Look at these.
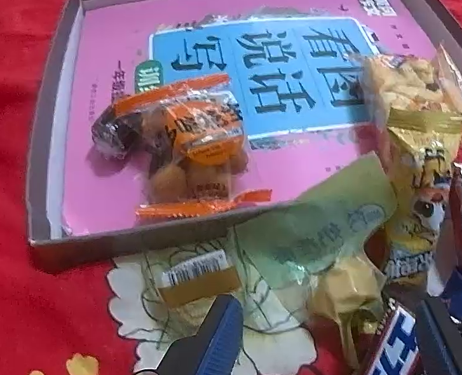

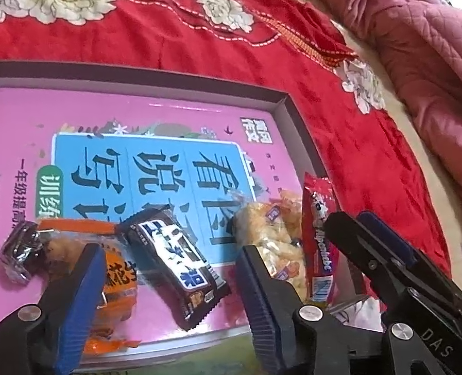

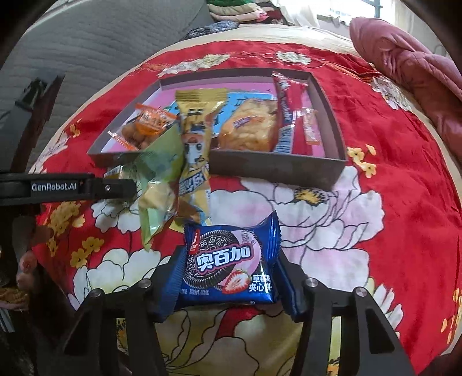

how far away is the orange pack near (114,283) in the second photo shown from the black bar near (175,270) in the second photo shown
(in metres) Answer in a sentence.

The distance from the black bar near (175,270) in the second photo shown to the orange pack near (114,283) in the second photo shown is 0.045 meters.

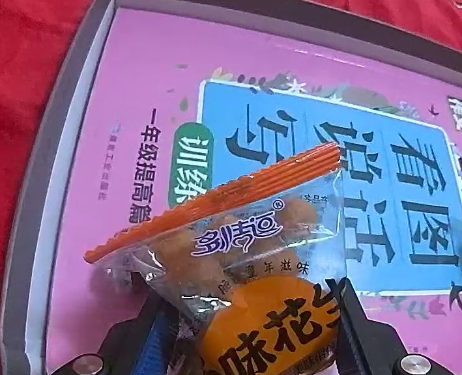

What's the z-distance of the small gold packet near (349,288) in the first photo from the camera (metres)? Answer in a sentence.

The distance from the camera to the small gold packet near (349,288) in the first photo comes out to 0.163 meters.

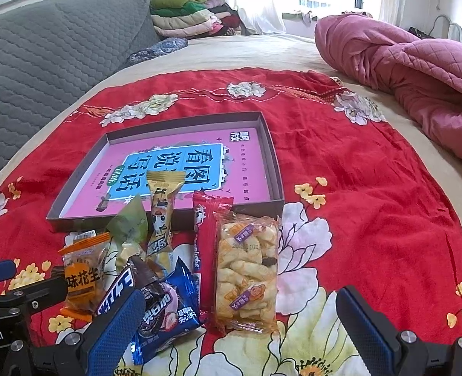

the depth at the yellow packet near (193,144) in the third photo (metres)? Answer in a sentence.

In camera coordinates, the yellow packet near (193,144) in the third photo has a depth of 0.107 meters.

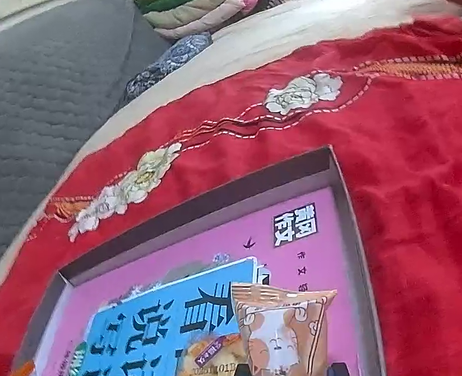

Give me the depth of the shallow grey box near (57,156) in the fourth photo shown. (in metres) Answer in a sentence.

From where the picture was taken, the shallow grey box near (57,156) in the fourth photo shown is about 0.163 meters away.

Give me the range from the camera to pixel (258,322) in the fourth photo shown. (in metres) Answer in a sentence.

The camera is separated from pixel (258,322) in the fourth photo shown by 0.097 meters.

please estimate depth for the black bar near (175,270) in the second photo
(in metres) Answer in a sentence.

The black bar near (175,270) in the second photo appears at a camera distance of 0.193 meters.

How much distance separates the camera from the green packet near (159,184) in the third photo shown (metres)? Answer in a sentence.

Looking through the camera, the green packet near (159,184) in the third photo shown is about 0.137 meters away.

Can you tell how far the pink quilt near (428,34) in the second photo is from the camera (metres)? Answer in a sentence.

The pink quilt near (428,34) in the second photo lies at roughly 0.524 meters from the camera.

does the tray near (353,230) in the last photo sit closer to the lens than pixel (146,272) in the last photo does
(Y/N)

Y

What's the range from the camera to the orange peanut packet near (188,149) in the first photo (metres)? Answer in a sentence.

The distance from the camera to the orange peanut packet near (188,149) in the first photo comes out to 0.179 meters.

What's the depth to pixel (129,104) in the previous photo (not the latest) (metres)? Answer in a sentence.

The camera is separated from pixel (129,104) in the previous photo (not the latest) by 0.563 meters.

